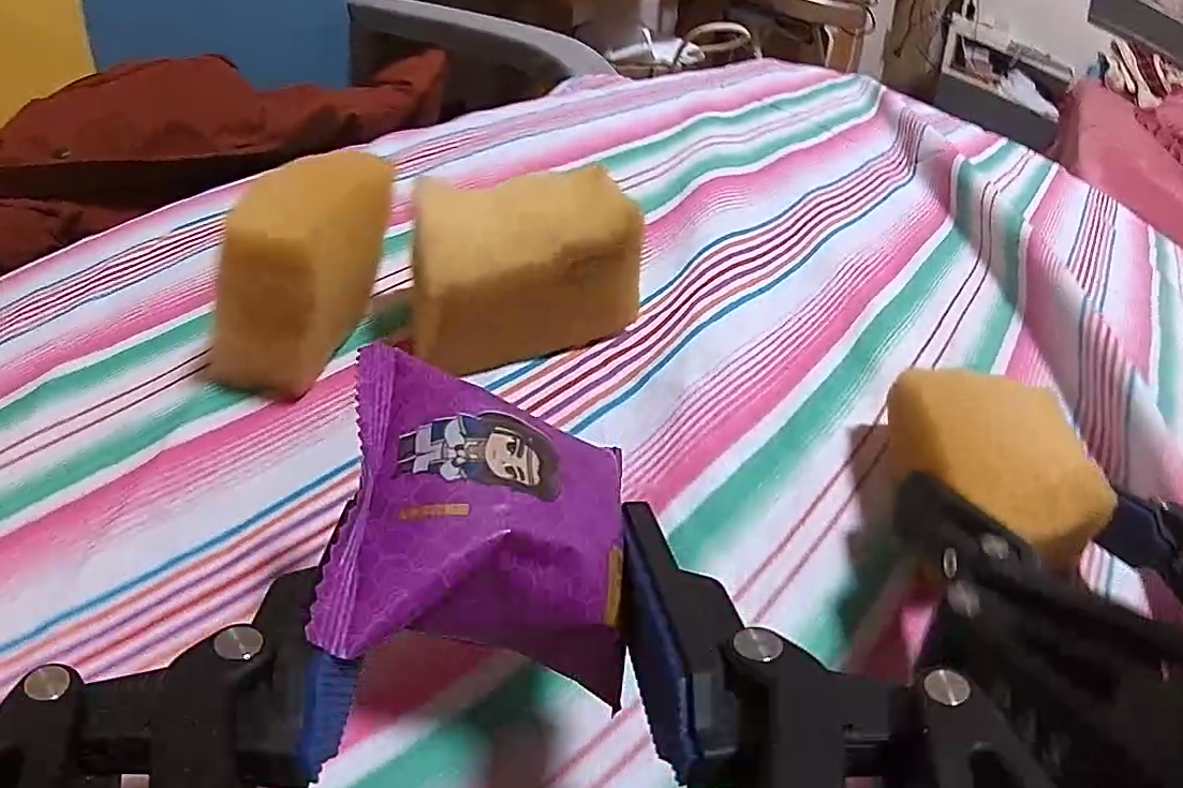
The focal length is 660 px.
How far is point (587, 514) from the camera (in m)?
0.10
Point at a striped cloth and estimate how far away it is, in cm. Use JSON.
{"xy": [25, 480], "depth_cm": 16.7}
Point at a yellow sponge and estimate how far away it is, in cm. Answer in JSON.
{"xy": [305, 234], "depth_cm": 17.6}
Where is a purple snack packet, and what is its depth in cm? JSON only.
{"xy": [484, 529], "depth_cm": 8.6}
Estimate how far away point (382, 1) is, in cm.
82.4
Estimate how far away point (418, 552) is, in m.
0.09
